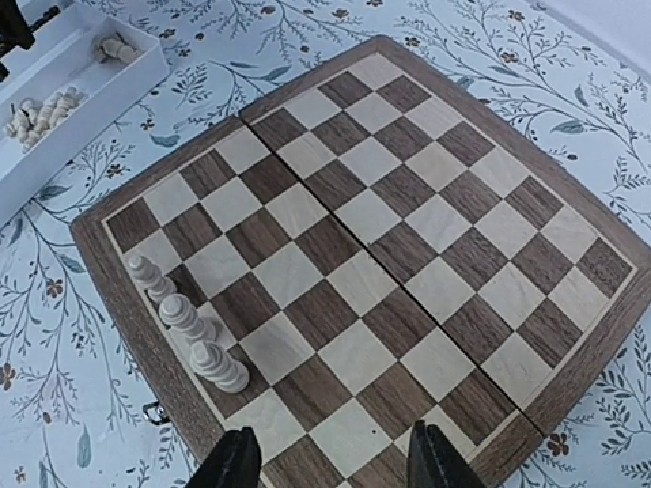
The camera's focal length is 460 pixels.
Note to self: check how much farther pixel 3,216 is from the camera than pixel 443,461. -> 230 mm
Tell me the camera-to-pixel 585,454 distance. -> 221 mm
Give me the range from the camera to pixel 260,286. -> 257 mm
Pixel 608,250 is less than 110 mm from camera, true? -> No
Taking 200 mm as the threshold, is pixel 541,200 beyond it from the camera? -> Yes
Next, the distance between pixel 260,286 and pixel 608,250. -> 213 mm
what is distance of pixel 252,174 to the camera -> 293 mm
